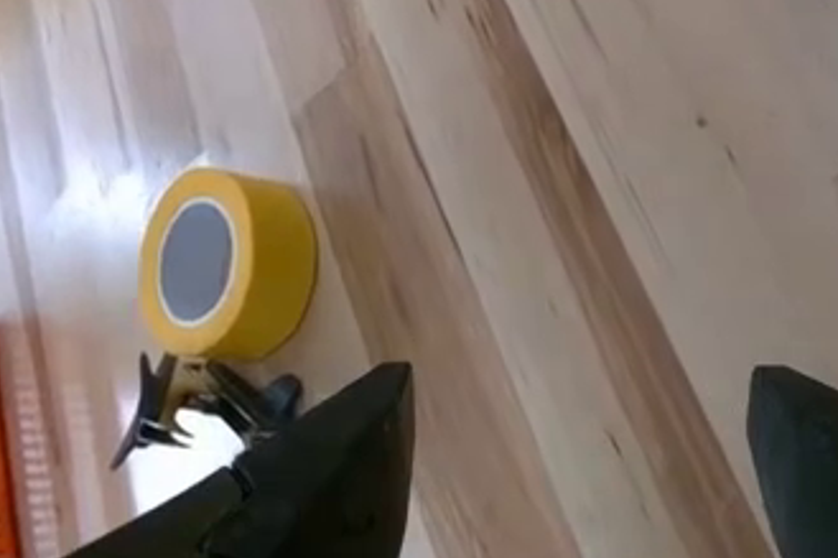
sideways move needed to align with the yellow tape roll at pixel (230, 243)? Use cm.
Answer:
left by 9.7
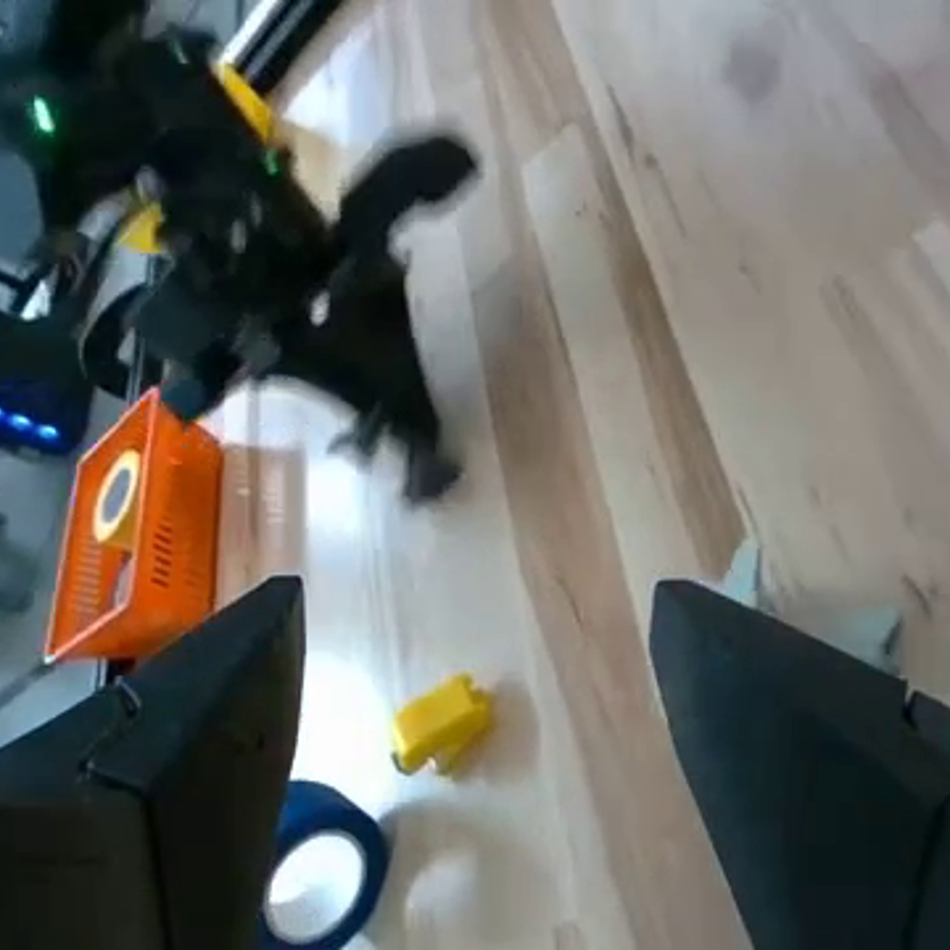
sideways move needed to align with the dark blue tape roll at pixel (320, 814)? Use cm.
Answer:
left by 3.9
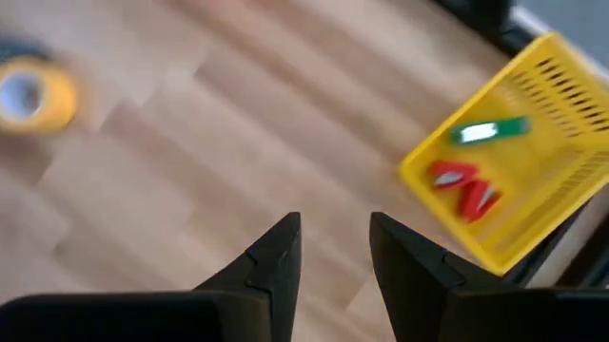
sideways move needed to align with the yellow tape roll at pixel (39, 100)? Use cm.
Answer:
left by 24.8
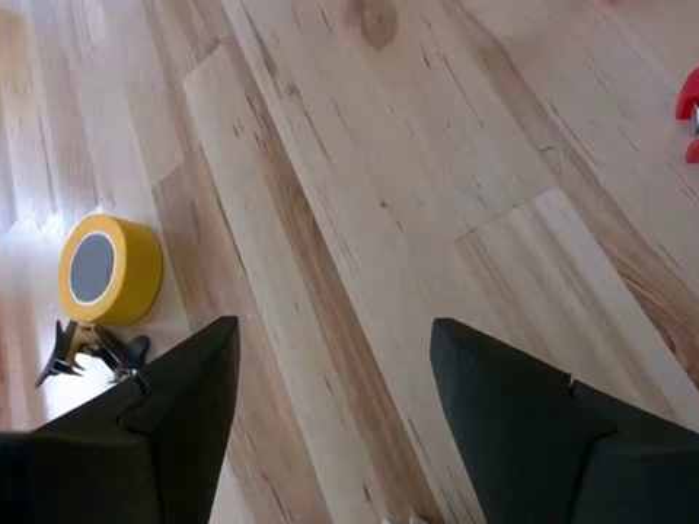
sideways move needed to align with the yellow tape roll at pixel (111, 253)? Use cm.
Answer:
left by 10.9
